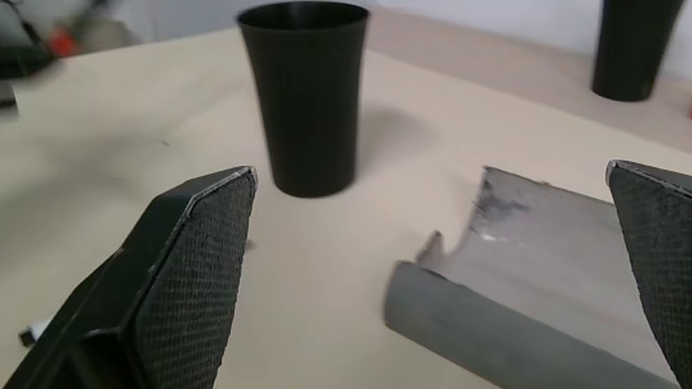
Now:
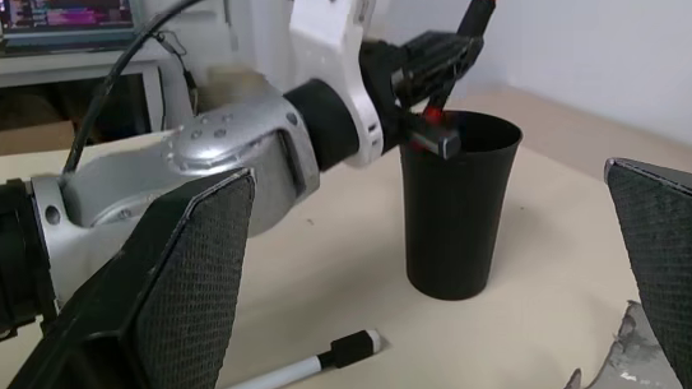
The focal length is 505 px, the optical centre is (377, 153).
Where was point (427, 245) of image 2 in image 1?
[286, 141]
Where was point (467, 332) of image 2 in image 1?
[335, 222]
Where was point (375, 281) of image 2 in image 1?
hidden
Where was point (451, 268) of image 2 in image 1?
[314, 162]
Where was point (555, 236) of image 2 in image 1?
[421, 131]
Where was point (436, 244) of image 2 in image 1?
[294, 137]
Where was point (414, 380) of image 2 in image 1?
[281, 272]
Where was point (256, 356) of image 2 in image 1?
hidden
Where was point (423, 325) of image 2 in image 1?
[291, 223]
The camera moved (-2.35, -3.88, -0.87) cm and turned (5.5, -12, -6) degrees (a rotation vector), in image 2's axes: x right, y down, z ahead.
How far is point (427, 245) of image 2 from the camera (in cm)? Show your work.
In image 1: (286, 141)
Lens distortion: small
With the camera's turn undone = (286, 141) rotated by (-5.5, 12, 6) degrees = (392, 186)
Parallax in y = 186 - 245 = -59 px
Pixels from centre = 186 - 153 = 33 px
Depth = (focal length * move down - pixels from centre * move ahead) / parallax = (505 * (-3.88) - 33 * (-0.87)) / (-59) = (-1959.4 - (-28.71)) / (-59) = -1930.69 / (-59) = 32.7 cm
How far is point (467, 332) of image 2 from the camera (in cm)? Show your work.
In image 1: (335, 222)
Lens distortion: small
With the camera's turn undone = (335, 222) rotated by (-5.5, 12, 6) degrees = (432, 273)
Parallax in y = 273 - 332 = -59 px
Pixels from centre = 273 - 153 = 120 px
Depth = (focal length * move down - pixels from centre * move ahead) / parallax = (505 * (-3.88) - 120 * (-0.87)) / (-59) = (-1959.4 - (-104.4)) / (-59) = -1855 / (-59) = 31.4 cm
